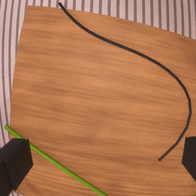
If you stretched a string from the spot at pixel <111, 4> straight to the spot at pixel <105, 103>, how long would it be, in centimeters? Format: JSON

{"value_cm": 11}

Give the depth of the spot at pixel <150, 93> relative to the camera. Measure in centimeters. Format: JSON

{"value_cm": 19}

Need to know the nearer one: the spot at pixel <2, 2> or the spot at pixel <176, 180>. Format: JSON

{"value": "spot at pixel <2, 2>"}

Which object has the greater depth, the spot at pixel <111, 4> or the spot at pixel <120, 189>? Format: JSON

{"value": "spot at pixel <120, 189>"}

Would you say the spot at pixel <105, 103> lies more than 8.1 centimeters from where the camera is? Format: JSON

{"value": true}

